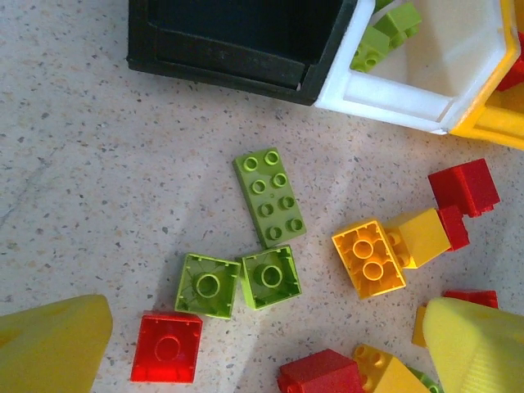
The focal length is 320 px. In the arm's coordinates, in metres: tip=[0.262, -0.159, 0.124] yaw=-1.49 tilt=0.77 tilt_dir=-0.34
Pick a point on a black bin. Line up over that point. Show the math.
Black bin: pixel (237, 48)
Spot straight below the gripper: (205, 290)
Error right in the picture ≈ 0.008 m
Error up in the picture ≈ 0.139 m
Picture right, in the arm's axes = (cos(yaw), sin(yaw)) = (cos(-1.49), sin(-1.49)) = (0.081, -0.997)
Picture up, in the arm's axes = (-sin(yaw), cos(yaw)) = (0.997, 0.081)
Move = error right * picture right + error up * picture up = 0.008 * (0.081, -0.997) + 0.139 * (0.997, 0.081) = (0.139, 0.003) m
New position = tip + move = (0.262, -0.159) + (0.139, 0.003) = (0.401, -0.156) m
Length of the move = sqrt(0.139^2 + 0.003^2) = 0.139 m
Already lined up (within 0.02 m)? 0.139 >= 0.02, so no
